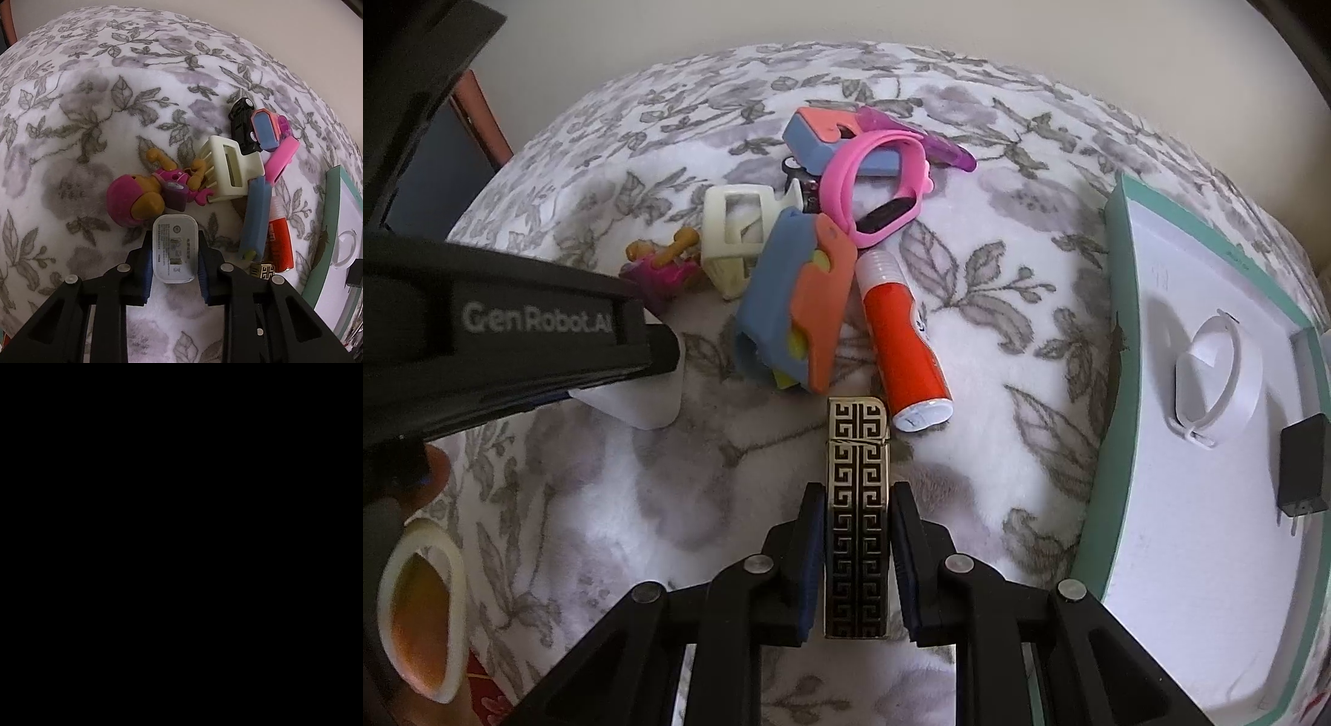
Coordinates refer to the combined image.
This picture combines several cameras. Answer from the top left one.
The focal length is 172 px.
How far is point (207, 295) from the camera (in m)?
0.065
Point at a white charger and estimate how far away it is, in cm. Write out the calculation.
Pixel: (175, 248)
Endpoints: (152, 249), (198, 249)
Apparent span = 198 − 152 = 46 px
Real span ≈ 2.8 cm
Depth = focal length × real span ÷ apparent span = 172 × 2.8 ÷ 46 = 10.5 cm
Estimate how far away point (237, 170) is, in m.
0.139
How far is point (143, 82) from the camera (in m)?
0.170
